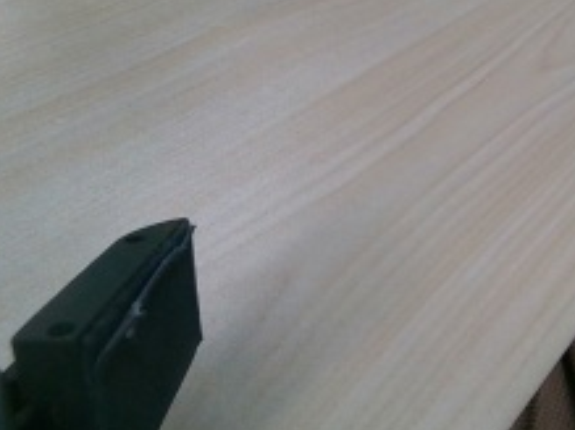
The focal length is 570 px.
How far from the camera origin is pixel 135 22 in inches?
7.01

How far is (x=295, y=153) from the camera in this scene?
17.1 centimetres

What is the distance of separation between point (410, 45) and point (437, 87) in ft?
0.065

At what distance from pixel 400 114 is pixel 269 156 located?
0.050 metres

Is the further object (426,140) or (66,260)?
(426,140)

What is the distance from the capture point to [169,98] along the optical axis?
169 millimetres

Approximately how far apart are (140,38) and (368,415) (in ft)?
0.414

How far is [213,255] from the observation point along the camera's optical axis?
0.151m

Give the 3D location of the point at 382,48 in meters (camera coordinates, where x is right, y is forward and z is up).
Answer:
(0.034, 0.200, 0.059)

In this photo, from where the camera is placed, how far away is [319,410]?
0.139m

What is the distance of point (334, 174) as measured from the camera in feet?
0.561

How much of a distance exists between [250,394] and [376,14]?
0.466ft

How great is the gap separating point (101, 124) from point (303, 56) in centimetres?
6.8

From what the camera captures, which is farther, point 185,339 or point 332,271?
point 332,271

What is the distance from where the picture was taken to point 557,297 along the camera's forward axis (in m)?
0.170

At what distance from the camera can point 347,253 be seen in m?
0.160

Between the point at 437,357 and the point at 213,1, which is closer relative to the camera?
the point at 437,357

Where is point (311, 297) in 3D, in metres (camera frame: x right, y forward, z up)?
(0.007, 0.151, -0.022)

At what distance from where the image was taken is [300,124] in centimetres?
17.6

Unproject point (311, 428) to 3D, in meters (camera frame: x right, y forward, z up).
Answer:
(0.006, 0.136, -0.051)

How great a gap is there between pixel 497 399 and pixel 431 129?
0.089 metres

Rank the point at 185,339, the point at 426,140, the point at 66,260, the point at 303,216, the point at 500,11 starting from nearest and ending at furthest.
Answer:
the point at 185,339
the point at 66,260
the point at 303,216
the point at 426,140
the point at 500,11

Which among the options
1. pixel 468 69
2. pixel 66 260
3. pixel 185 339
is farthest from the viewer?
pixel 468 69
